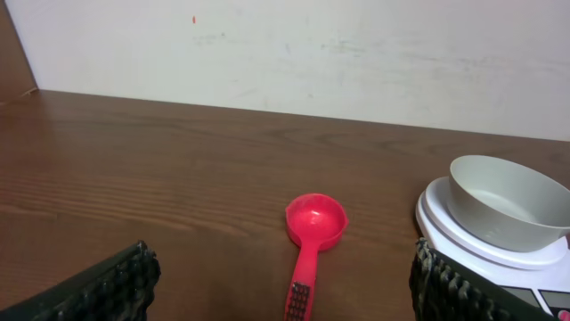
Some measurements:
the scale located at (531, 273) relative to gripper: right: 23.7 centimeters, down: 14.7 centimeters, forward: 13.1 centimeters
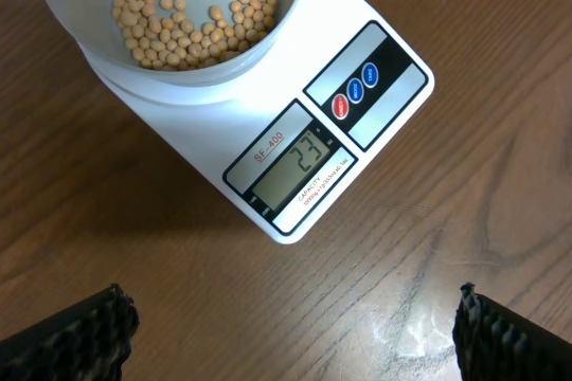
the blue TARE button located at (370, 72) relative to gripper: right: 4.6 centimeters, up: 4.4 centimeters, forward: 16.1 centimeters
